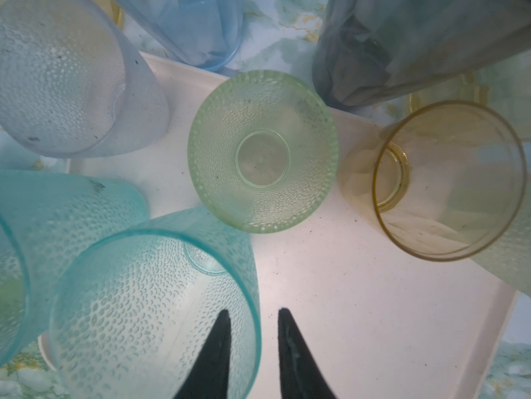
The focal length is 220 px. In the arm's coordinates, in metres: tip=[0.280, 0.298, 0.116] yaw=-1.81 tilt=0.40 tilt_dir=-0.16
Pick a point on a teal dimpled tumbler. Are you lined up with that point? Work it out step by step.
Teal dimpled tumbler: at (8, 226)
Going straight down, the gripper lands at: (250, 320)
Error right in the image ≈ -0.086 m
Error up in the image ≈ 0.040 m
Image right, in the arm's axes = (cos(yaw), sin(yaw)) = (cos(-1.81), sin(-1.81)) = (-0.237, -0.972)
Image up, in the arm's axes = (-sin(yaw), cos(yaw)) = (0.972, -0.237)
Move = error right · image right + error up · image up = -0.086 · (-0.237, -0.972) + 0.040 · (0.972, -0.237) = (0.059, 0.074) m
New position = tip + move = (0.280, 0.298) + (0.059, 0.074) = (0.339, 0.372) m
Distance to move = √(0.059² + 0.074²) = 0.095 m
Lined up (within 0.02 m)? 0.095 ≥ 0.02, so no
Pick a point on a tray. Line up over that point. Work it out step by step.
Tray: at (402, 320)
Going straight down, the gripper lands at: (250, 320)
Error right in the image ≈ 0.129 m
Error up in the image ≈ -0.062 m
Image right, in the arm's axes = (cos(yaw), sin(yaw)) = (cos(-1.81), sin(-1.81)) = (-0.237, -0.972)
Image up, in the arm's axes = (-sin(yaw), cos(yaw)) = (0.972, -0.237)
Move = error right · image right + error up · image up = 0.129 · (-0.237, -0.972) + (-0.062) · (0.972, -0.237) = (-0.091, -0.111) m
New position = tip + move = (0.280, 0.298) + (-0.091, -0.111) = (0.189, 0.187) m
Distance to move = √((-0.091)² + (-0.111)²) = 0.144 m
Lined up before the move (within 0.02 m)? 0.144 ≥ 0.02, so no
